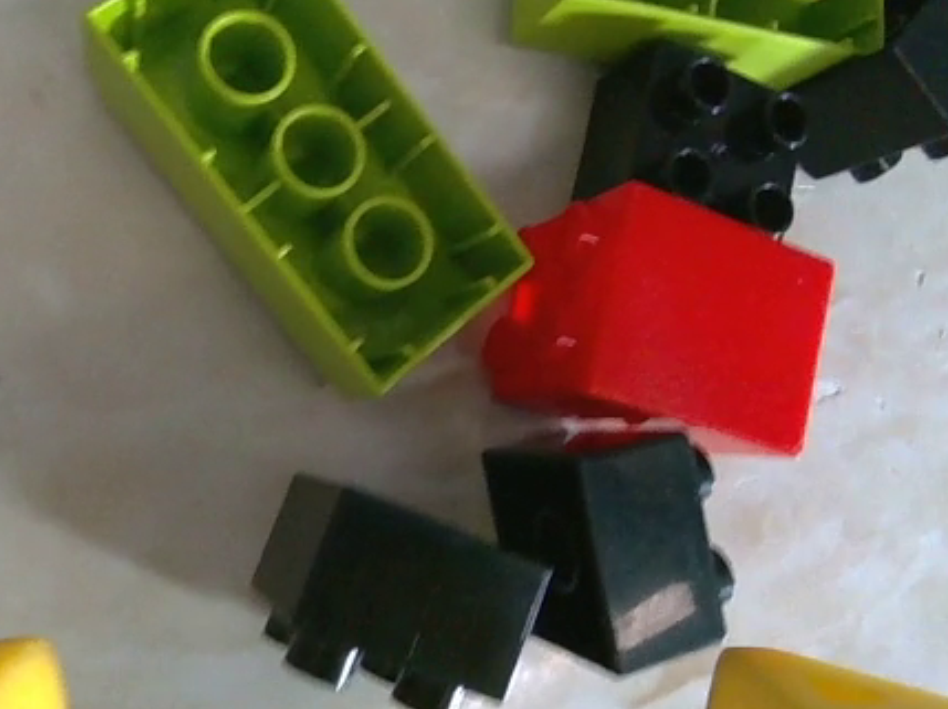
Is the red lego @ (655, 310)'s pixel column index in the image lower than the long lime brick @ (239, 71)'s?
no

Which side of the red lego @ (655, 310) would you tap to send it toward the middle of the picture, left or right?
right

With y measured downward from the top of the image, whose center has the higher y number, the red lego @ (655, 310) or the long lime brick @ (239, 71)?
the red lego

